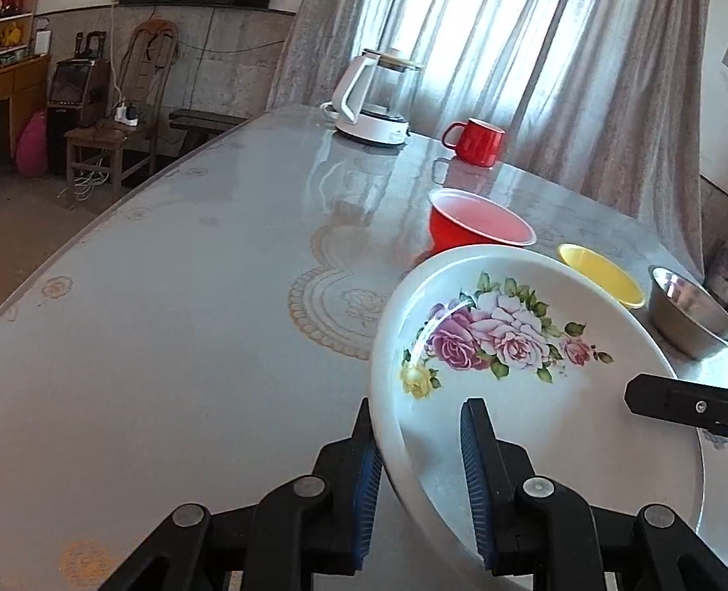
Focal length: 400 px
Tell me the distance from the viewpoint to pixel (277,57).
175.6cm
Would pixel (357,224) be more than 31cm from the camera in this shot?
yes
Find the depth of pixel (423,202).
51.5cm
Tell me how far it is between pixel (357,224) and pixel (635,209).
179.0cm
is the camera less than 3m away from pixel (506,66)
yes
